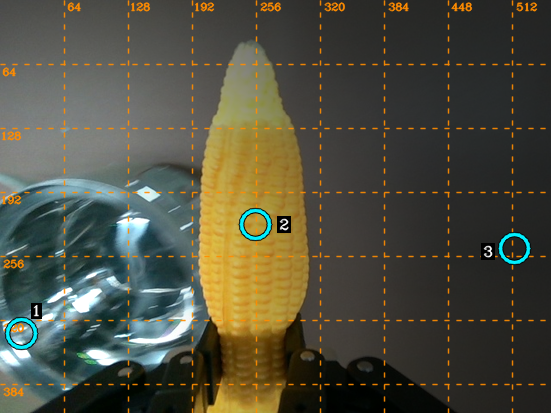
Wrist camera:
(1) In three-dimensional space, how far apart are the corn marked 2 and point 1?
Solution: 35.0 centimeters
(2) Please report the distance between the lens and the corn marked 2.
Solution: 13.1 centimeters
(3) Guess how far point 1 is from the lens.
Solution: 33.8 centimeters
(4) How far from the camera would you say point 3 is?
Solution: 36.8 centimeters
